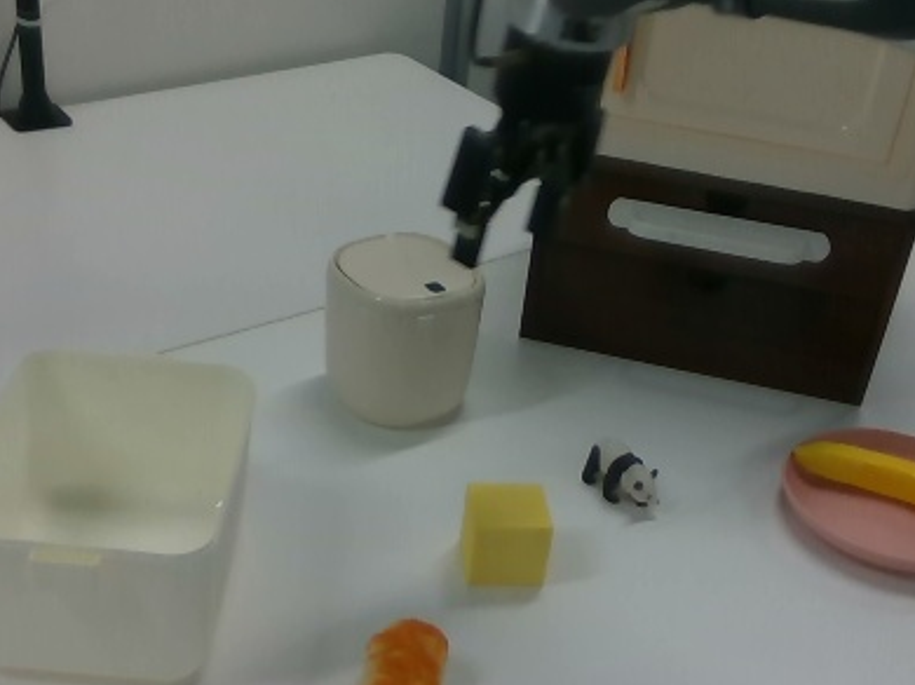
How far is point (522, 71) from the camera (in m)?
0.95
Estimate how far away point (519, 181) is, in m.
0.99
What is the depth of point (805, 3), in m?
0.70
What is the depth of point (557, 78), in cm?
94.0
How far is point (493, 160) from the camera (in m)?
0.95
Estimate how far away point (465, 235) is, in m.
1.00
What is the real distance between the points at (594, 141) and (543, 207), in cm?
6.2
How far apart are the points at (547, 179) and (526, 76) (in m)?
0.13
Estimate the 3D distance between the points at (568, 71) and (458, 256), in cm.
15.2
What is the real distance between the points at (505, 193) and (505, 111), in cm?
5.5
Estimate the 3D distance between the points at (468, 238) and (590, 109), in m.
0.12
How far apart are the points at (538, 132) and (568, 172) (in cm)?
6.0
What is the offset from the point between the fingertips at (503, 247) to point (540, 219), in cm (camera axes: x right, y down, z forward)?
2.9, -2.4, 2.3
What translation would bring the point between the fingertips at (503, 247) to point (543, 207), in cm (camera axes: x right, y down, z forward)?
3.1, -3.2, 1.9
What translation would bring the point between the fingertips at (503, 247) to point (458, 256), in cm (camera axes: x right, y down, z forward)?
-3.4, 1.1, -4.3
